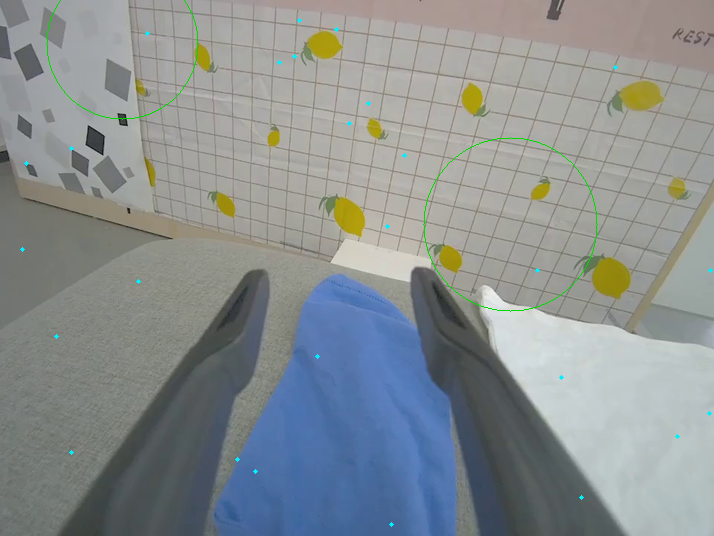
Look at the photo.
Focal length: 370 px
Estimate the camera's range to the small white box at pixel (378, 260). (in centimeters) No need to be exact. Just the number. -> 86
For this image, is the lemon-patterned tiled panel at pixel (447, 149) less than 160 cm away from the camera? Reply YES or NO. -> YES.
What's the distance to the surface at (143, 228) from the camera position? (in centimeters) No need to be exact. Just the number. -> 107
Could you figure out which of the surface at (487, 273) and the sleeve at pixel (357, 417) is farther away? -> surface at (487, 273)
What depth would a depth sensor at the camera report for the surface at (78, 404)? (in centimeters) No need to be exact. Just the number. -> 19
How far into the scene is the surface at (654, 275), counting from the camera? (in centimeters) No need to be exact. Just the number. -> 80
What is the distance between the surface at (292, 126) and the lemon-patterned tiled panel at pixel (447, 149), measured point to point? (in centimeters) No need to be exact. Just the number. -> 34
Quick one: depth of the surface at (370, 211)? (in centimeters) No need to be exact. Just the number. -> 88
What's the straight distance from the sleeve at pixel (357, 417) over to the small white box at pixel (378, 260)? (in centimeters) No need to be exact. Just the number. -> 66
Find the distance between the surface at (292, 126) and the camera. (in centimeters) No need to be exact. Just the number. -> 82
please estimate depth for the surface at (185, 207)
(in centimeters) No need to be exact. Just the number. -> 99
